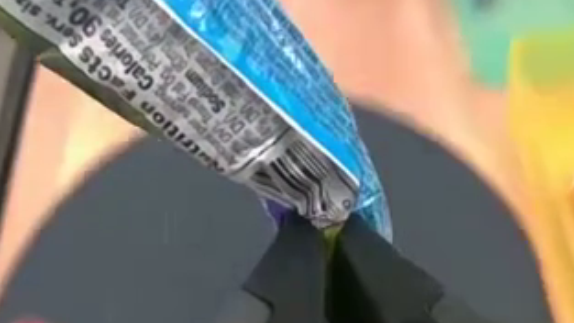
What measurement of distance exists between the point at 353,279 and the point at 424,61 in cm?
42.4

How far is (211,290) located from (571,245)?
23.7 centimetres

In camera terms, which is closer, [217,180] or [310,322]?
[310,322]

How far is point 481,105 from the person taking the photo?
0.450m

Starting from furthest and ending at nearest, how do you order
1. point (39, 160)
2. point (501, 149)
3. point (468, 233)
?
point (39, 160) → point (501, 149) → point (468, 233)

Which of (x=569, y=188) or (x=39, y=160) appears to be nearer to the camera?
(x=569, y=188)

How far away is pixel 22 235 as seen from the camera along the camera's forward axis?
469 mm

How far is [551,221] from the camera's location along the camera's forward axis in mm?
391

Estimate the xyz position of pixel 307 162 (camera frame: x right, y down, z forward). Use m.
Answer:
(0.003, 0.000, 0.099)

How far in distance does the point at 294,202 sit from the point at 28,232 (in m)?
0.425

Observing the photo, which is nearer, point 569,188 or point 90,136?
point 569,188

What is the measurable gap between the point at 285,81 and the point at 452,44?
1.364 feet

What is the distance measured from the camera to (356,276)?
0.081m

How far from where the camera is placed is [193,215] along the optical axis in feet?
1.450

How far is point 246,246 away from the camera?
0.421m

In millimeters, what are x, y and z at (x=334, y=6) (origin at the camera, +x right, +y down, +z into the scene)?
(43, -140, 532)

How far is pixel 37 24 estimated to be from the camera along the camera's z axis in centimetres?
8.0

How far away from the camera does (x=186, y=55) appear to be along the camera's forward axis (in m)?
0.086

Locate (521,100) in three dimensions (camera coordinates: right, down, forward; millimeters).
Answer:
(164, -43, 418)

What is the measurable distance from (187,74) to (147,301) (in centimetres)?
35.3

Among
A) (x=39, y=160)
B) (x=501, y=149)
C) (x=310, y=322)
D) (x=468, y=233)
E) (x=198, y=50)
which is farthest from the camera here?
(x=39, y=160)

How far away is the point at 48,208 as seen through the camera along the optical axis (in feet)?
1.567

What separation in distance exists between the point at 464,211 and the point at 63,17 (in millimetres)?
362
